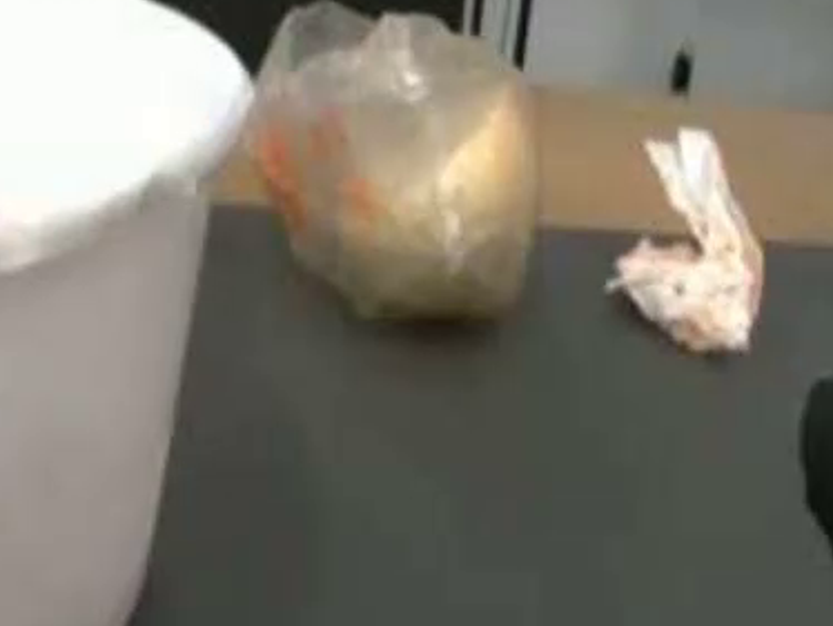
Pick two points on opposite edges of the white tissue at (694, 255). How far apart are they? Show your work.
Actual size: about 7.6 cm
Edges: (673, 339), (721, 156)
Apparent size = sqrt((721 - 673)^2 + (339 - 156)^2) = 189 px
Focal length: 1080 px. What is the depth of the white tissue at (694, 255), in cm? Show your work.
Depth = focal length * actual size / apparent size = 1080 * 7.6 / 189 = 43.4 cm
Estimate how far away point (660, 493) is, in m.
0.312
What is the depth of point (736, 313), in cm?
39.8
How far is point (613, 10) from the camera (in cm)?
309.0
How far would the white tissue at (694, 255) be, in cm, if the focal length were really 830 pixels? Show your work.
Depth = focal length * actual size / apparent size = 830 * 7.6 / 189 = 33.4 cm
